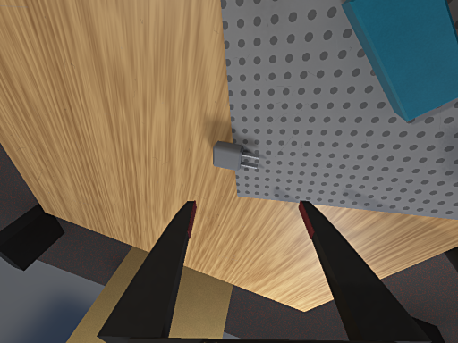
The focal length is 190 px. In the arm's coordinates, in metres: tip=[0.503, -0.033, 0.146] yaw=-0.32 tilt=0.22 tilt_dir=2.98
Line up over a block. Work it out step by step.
Block: pixel (409, 51)
Spot straight below the gripper: (259, 147)
Error right in the picture ≈ 0.082 m
Error up in the picture ≈ 0.087 m
Picture right, in the arm's axes = (cos(yaw), sin(yaw)) = (cos(-0.32), sin(-0.32)) = (0.949, -0.315)
Picture up, in the arm's axes = (-sin(yaw), cos(yaw)) = (0.315, 0.949)
Move = error right × picture right + error up × picture up = 0.082 × (0.949, -0.315) + 0.087 × (0.315, 0.949) = (0.105, 0.057) m
Target = tip + move = (0.503, -0.033) + (0.105, 0.057) = (0.608, 0.024) m
Length of the move = √(0.105² + 0.057²) = 0.119 m
Lined up already (within 0.02 m)? 0.119 ≥ 0.02, so no
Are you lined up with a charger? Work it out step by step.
Charger: pixel (231, 156)
Spot straight below the gripper: (259, 147)
Error right in the picture ≈ -0.027 m
Error up in the picture ≈ -0.004 m
Picture right, in the arm's axes = (cos(yaw), sin(yaw)) = (cos(-0.32), sin(-0.32)) = (0.949, -0.315)
Picture up, in the arm's axes = (-sin(yaw), cos(yaw)) = (0.315, 0.949)
Move = error right × picture right + error up × picture up = -0.027 × (0.949, -0.315) + (-0.004) × (0.315, 0.949) = (-0.027, 0.005) m
Target = tip + move = (0.503, -0.033) + (-0.027, 0.005) = (0.476, -0.028) m
Length of the move = √((-0.027)² + 0.005²) = 0.027 m
Lined up (within 0.02 m)? 0.027 ≥ 0.02, so no
